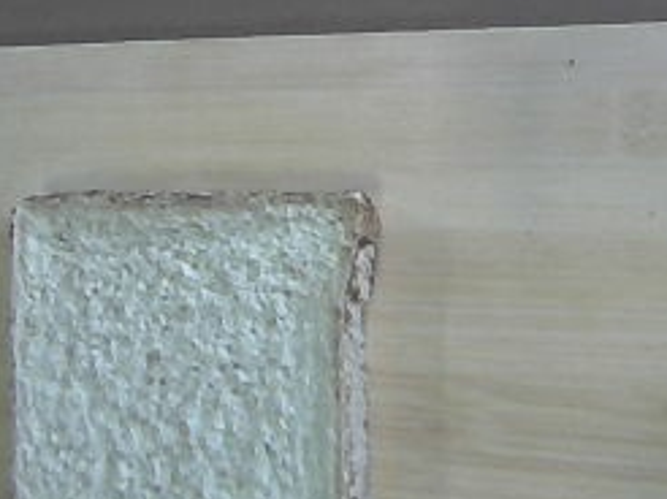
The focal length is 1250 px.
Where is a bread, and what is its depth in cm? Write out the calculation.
Pixel: (188, 326)
Edges: (14, 456), (364, 456)
Size in pixels = 364 - 14 = 350 px
Real size ~ 10.4 cm
Depth = focal length * real size / size in pixels = 1250 * 10.4 / 350 = 37.1 cm
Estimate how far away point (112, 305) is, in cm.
36.0
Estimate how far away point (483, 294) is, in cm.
34.0
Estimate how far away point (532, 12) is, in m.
0.358
